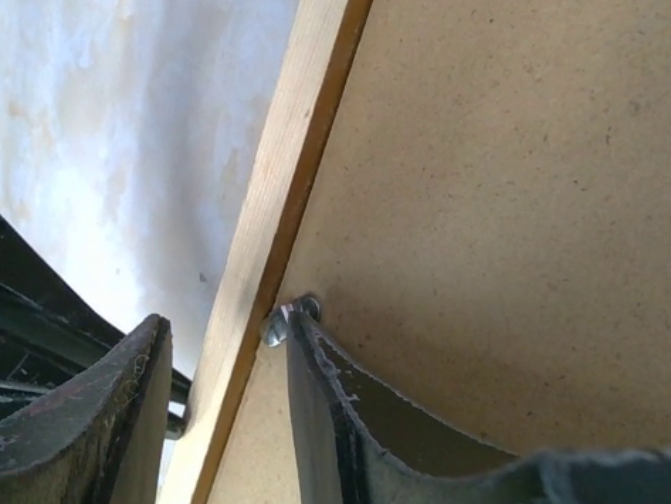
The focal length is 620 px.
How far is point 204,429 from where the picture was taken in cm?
17.7

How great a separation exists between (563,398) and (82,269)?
23.1cm

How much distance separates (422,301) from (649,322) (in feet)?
0.136

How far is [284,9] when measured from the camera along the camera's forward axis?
17.1cm

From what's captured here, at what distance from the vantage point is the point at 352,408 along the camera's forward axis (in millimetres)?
90

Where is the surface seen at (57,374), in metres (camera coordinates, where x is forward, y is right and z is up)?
(0.155, -0.074, -0.032)

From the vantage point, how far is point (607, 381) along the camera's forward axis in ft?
0.348

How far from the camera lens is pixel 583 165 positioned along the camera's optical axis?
0.106 metres

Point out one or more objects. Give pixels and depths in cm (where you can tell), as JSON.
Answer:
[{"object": "board", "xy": [609, 151], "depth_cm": 10.3}, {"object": "small metal clip", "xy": [283, 318]}]

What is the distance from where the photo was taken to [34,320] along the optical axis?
15.7 cm

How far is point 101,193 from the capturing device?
259 mm

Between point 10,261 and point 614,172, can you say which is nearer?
point 614,172

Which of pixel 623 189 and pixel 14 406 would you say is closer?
pixel 623 189

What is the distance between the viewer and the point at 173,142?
21.5 cm

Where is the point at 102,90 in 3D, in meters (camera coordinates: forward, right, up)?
(0.254, -0.101, 0.070)

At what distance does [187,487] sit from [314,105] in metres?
0.123

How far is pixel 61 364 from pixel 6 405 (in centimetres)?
1.7

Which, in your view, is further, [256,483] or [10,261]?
[256,483]
